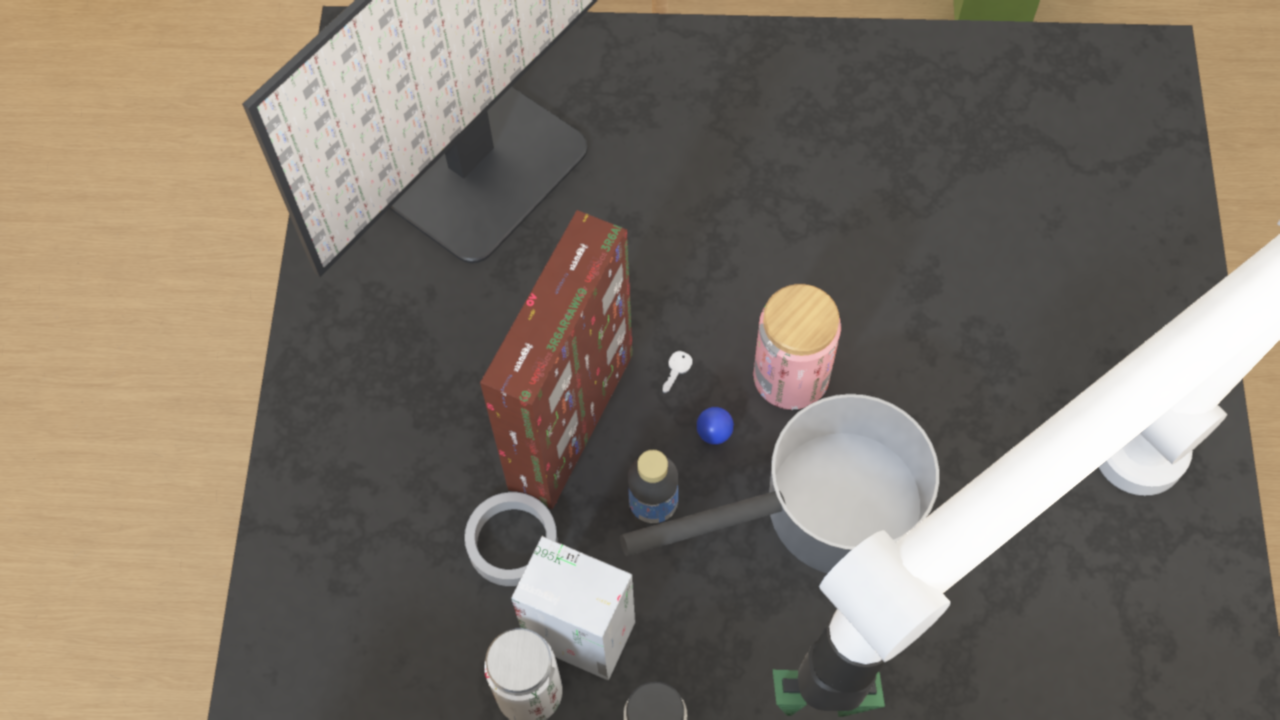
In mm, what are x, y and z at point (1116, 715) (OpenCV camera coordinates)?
(480, 358, 1545)

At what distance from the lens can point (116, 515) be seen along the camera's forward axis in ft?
7.887

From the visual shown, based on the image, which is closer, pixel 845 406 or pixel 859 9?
pixel 845 406

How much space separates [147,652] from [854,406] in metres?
1.253

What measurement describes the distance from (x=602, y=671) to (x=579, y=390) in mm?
284

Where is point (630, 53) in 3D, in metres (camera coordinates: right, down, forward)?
(-0.012, -0.382, 1.908)

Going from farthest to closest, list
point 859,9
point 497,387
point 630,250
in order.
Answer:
1. point 859,9
2. point 630,250
3. point 497,387

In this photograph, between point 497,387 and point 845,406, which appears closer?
point 497,387

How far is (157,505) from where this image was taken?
2.410m

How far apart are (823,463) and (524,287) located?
1.311ft

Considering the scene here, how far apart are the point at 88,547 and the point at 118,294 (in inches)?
17.55

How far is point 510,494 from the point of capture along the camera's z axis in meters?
1.632

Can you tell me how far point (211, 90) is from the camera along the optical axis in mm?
2752

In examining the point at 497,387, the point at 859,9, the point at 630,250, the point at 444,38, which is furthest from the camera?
the point at 859,9

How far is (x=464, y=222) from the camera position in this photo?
1794 mm

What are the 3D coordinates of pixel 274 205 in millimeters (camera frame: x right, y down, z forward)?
(-631, -267, 2645)

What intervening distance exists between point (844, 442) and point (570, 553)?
37.4 centimetres

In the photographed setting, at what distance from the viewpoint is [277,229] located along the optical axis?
262.5 cm

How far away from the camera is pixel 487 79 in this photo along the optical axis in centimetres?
170.4

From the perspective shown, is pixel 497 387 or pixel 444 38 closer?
pixel 497 387

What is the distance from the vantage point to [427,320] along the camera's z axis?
5.744ft

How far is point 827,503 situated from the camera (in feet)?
5.391

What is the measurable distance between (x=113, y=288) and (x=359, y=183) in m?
1.139
